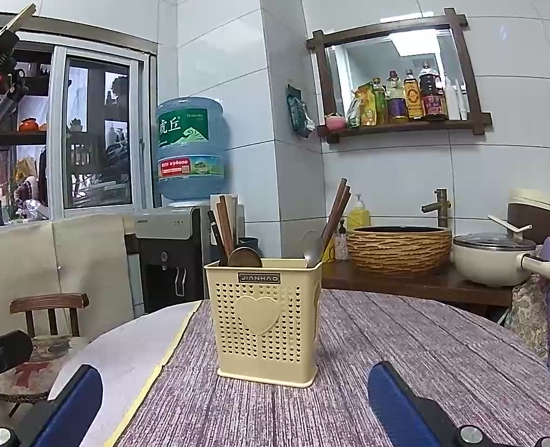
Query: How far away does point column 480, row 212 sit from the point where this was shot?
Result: 1.15 m
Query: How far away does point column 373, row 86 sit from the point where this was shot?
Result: 1.28 m
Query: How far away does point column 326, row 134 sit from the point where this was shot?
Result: 1.45 m
